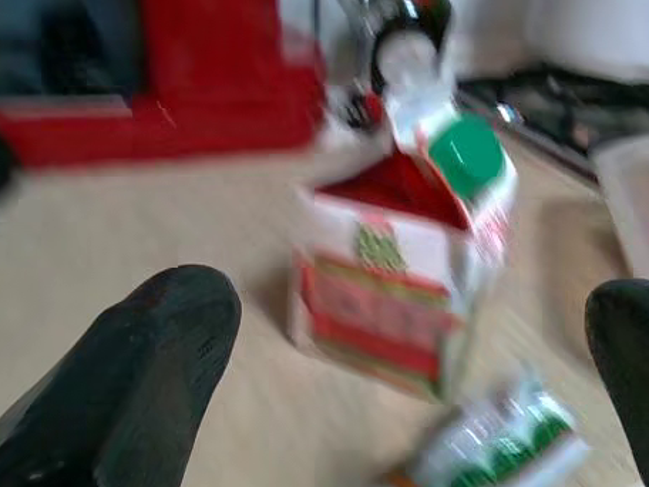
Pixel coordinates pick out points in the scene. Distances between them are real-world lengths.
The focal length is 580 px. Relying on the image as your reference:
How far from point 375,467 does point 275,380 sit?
5.5 cm

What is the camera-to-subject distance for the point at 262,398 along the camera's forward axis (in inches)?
8.72

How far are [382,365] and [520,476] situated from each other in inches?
2.97

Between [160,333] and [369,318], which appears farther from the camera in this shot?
[369,318]

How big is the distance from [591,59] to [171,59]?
1.211 feet

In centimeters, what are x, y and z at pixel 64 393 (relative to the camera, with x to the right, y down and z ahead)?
(-2.7, 1.6, 6.3)

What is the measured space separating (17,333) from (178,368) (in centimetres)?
20.7

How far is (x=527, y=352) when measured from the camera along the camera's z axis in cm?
24.5

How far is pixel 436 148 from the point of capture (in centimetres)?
19.7

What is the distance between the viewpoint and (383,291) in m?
0.21

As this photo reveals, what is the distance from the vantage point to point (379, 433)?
0.21 metres

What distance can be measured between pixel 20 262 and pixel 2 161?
8.7 cm

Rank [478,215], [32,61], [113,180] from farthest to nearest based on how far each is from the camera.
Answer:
1. [32,61]
2. [113,180]
3. [478,215]

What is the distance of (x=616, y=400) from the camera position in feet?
0.30

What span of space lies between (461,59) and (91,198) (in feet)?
1.54

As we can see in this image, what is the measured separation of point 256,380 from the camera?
0.753 ft

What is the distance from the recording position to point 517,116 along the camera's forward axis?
1.681 feet

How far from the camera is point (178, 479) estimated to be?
0.269 ft

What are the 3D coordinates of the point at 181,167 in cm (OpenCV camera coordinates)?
(-10.0, -5.3, 41.3)

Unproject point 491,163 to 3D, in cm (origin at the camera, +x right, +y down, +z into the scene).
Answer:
(6.1, -2.9, 20.7)

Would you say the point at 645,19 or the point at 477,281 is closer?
the point at 477,281

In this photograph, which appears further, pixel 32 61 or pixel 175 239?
pixel 32 61

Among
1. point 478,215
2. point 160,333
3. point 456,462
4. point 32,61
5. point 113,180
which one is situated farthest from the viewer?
point 32,61
